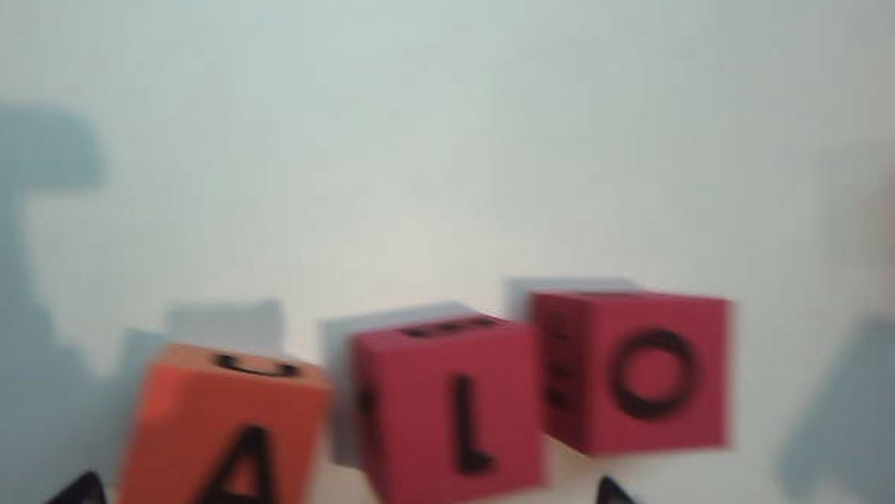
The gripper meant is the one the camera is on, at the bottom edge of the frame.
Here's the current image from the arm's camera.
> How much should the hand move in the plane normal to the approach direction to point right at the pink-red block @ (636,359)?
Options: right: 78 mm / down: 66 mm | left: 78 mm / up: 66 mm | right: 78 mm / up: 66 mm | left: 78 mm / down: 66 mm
right: 78 mm / down: 66 mm
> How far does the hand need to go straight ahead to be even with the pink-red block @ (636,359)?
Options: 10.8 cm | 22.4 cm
10.8 cm
